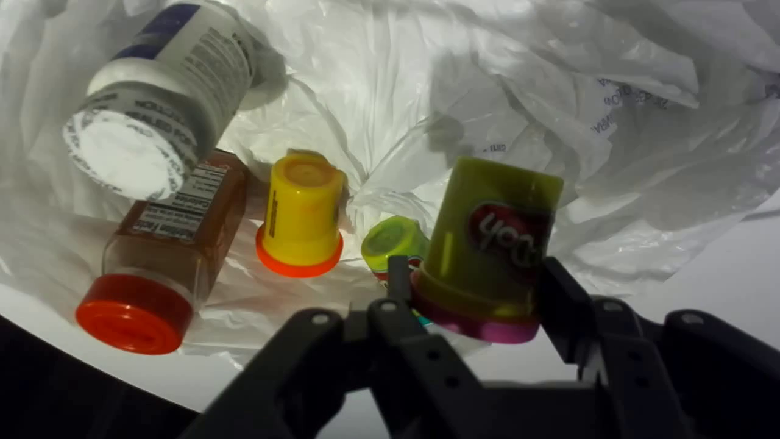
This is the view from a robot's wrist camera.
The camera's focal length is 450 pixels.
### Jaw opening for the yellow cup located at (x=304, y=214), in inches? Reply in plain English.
Side to side, the width of the yellow cup located at (x=304, y=214) is about 1.6 inches.

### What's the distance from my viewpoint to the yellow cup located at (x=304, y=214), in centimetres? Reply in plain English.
The yellow cup located at (x=304, y=214) sits 23.3 centimetres from the camera.

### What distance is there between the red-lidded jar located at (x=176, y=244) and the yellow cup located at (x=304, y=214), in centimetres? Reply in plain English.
distance from the red-lidded jar located at (x=176, y=244) to the yellow cup located at (x=304, y=214) is roughly 6.2 centimetres

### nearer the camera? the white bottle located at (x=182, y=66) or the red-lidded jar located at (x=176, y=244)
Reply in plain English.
Weighing the white bottle located at (x=182, y=66) against the red-lidded jar located at (x=176, y=244) for camera distance, the nearer is the white bottle.

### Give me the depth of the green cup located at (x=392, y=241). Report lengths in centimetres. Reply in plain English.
Relative to the camera, the green cup located at (x=392, y=241) sits at a depth of 26.0 centimetres.

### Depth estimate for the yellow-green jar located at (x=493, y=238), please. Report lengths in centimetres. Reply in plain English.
In camera coordinates, the yellow-green jar located at (x=493, y=238) has a depth of 14.1 centimetres.

